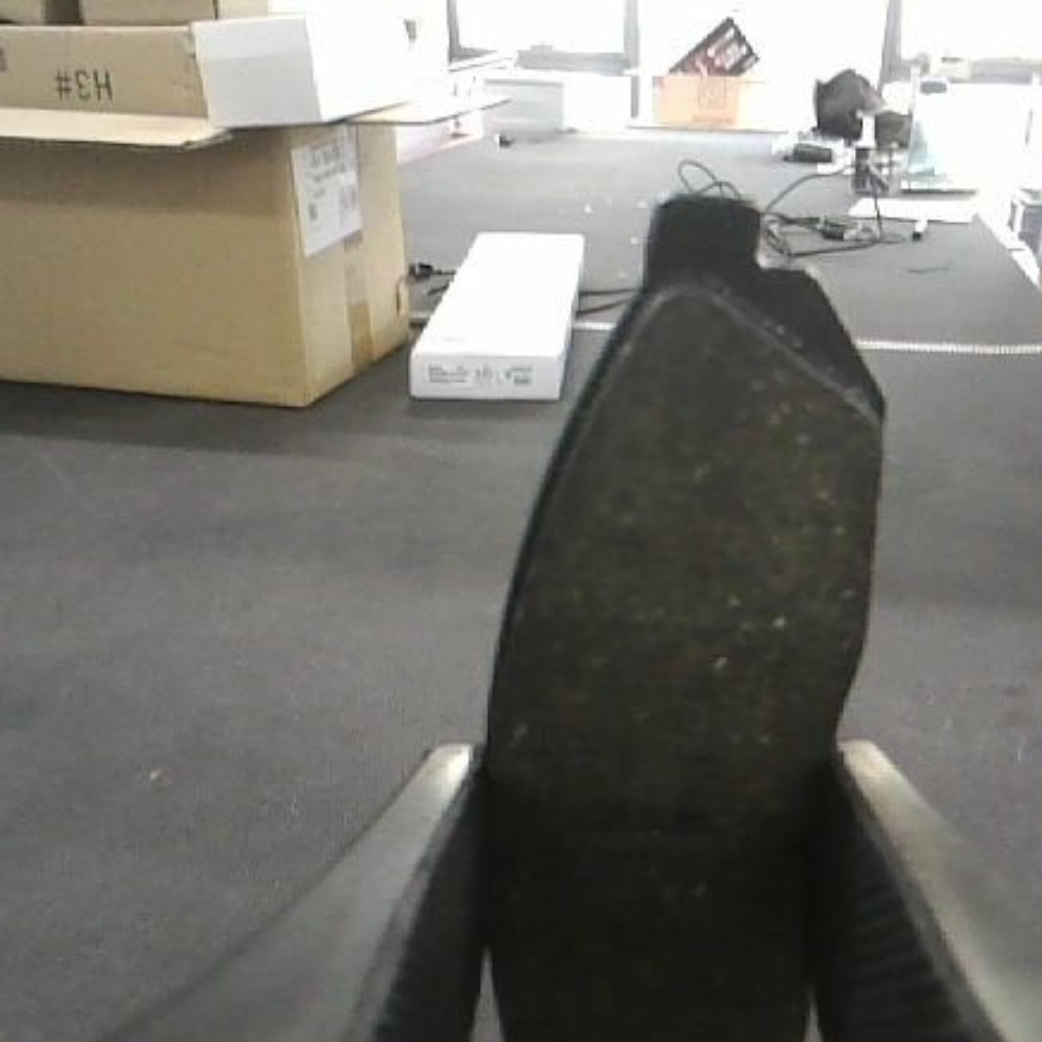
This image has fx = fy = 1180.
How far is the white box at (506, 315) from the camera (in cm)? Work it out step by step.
Actual span ≈ 14.2 cm
Edge pixels: (434, 314), (573, 317)
Span in pixels = √((573 − 434)² + (317 − 314)²) = 139 px
Depth = focal length × actual span ÷ span in pixels = 1180 × 14.2 ÷ 139 = 120.5 cm
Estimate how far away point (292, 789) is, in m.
0.57
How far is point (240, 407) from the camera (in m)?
1.08
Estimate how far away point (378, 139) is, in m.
1.17
